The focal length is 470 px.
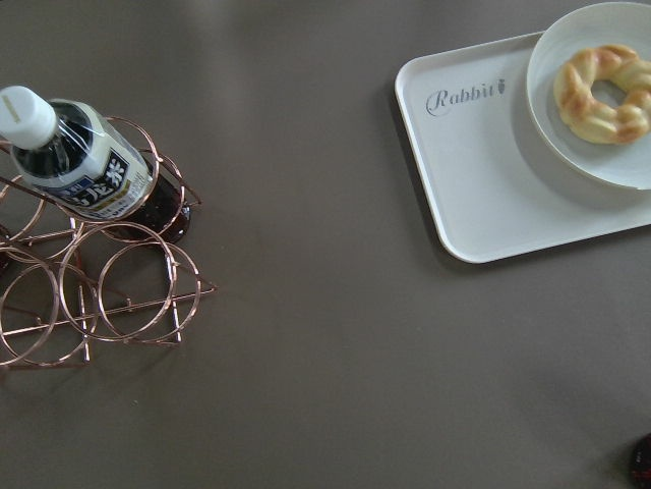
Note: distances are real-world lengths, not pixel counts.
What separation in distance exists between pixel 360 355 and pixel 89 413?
9.95 inches

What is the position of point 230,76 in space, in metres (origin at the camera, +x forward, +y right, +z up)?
(0.506, -0.102, 0.182)

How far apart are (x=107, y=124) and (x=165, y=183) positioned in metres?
0.088

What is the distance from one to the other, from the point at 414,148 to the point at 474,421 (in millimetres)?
260

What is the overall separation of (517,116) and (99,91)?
0.441 meters

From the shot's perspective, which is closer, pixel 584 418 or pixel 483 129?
pixel 584 418

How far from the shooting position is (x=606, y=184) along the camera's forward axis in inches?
18.14

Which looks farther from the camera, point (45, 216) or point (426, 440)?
point (45, 216)

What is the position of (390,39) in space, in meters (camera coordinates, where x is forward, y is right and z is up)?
(0.511, 0.069, 0.224)

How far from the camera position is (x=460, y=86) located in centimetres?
49.2

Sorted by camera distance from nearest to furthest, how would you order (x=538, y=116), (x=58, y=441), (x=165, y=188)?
(x=165, y=188), (x=58, y=441), (x=538, y=116)

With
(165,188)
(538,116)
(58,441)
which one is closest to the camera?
(165,188)

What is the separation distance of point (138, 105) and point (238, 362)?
290 mm

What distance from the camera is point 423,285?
17.55 inches

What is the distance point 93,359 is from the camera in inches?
17.36

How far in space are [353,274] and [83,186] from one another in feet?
0.796

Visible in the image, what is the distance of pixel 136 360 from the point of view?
0.439m

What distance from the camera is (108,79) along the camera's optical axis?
0.511 metres

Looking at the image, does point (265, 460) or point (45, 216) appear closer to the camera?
point (265, 460)

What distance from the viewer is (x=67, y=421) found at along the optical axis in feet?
1.406

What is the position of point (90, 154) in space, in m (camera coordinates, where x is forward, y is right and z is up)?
(0.293, -0.146, 0.058)

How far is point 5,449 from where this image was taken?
425mm

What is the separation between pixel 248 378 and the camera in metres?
0.432
